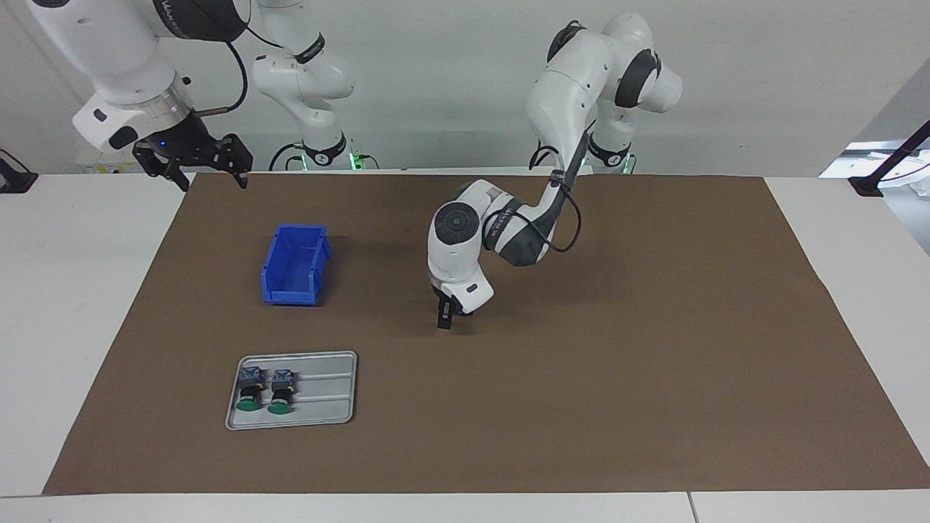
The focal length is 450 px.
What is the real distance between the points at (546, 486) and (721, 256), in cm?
70.1
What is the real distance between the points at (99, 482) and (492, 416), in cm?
69.6
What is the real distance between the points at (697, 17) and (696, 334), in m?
1.189
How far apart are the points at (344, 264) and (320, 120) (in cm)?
42.0
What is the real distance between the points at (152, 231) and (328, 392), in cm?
64.4
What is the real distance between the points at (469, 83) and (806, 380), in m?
1.397
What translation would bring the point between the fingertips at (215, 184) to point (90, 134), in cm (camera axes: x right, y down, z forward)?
-3.0, -2.4, -20.7
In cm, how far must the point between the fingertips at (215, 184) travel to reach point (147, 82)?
23.5
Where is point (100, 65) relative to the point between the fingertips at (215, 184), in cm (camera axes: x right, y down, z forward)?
2.2, -8.2, -25.6
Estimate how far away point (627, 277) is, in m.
1.047
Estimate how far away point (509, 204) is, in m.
0.734
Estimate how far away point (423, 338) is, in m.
0.950
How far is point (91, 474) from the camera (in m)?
0.781
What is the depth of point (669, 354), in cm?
93.8
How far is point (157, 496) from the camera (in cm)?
77.0
